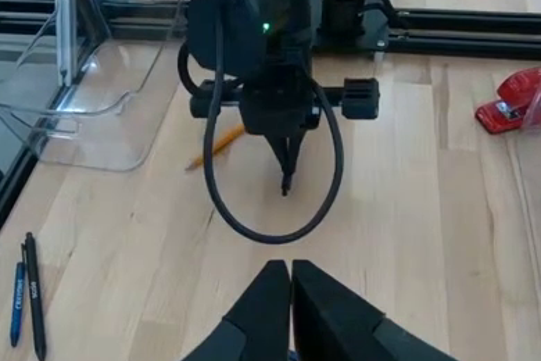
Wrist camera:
With 16 inches more along my pointing direction, would I still be short of the black pen at (x=31, y=261)? Return a boolean.
False

How far should the hand move laterally to line up with the black pen at (x=31, y=261) (inches)? Just the number. Count right as positive.
-9.5

